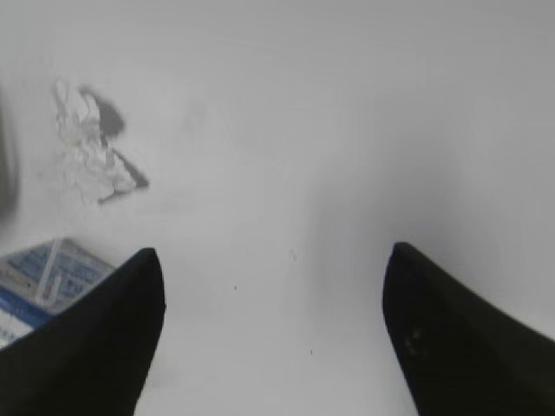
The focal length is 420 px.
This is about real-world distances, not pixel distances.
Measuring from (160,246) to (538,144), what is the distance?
33.2cm

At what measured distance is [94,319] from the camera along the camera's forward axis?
83 millimetres

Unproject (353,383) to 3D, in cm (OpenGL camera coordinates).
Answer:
(6.5, -16.9, -37.8)

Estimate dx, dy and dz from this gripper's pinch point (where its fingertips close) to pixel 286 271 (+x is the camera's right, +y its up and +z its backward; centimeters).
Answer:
(0.7, -4.3, -24.6)

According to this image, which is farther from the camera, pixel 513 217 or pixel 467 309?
pixel 513 217

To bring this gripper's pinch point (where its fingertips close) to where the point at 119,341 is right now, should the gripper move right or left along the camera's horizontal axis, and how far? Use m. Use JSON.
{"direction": "left", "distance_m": 0.033}

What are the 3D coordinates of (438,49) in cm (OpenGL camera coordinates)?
(13.1, 11.8, -35.4)

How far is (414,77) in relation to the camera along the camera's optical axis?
0.356m

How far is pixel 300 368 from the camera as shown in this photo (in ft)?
1.231

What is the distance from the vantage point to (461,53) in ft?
1.165

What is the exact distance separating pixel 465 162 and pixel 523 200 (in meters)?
0.061

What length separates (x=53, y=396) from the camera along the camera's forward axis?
64 mm

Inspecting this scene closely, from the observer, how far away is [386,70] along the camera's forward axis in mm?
355

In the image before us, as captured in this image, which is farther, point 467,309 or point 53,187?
point 53,187

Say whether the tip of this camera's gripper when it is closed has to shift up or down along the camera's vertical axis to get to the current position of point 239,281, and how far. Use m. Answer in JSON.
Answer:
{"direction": "down", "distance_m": 0.051}

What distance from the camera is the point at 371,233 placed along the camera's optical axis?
366 millimetres

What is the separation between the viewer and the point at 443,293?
91 millimetres

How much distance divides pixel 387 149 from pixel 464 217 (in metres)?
0.089

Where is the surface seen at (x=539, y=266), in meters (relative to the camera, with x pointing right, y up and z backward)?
(0.226, -0.064, -0.372)

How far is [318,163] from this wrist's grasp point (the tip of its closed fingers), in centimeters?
24.6

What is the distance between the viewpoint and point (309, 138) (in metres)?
0.358

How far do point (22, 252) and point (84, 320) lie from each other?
0.848 feet

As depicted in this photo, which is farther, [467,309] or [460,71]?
[460,71]

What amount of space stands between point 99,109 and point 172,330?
0.642ft

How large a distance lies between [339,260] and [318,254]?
0.019 meters
